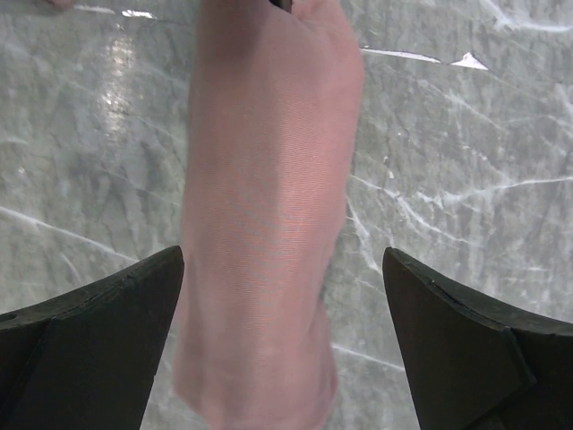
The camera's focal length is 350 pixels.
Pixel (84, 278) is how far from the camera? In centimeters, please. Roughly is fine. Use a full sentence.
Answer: The camera is separated from pixel (84, 278) by 20 cm.
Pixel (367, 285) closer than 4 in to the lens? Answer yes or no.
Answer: No.
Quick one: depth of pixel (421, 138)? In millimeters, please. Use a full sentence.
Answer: Pixel (421, 138) is at a depth of 235 mm.
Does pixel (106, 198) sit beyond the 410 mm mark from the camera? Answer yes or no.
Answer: No.
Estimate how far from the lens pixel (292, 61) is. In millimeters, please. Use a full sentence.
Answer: The camera is separated from pixel (292, 61) by 146 mm.
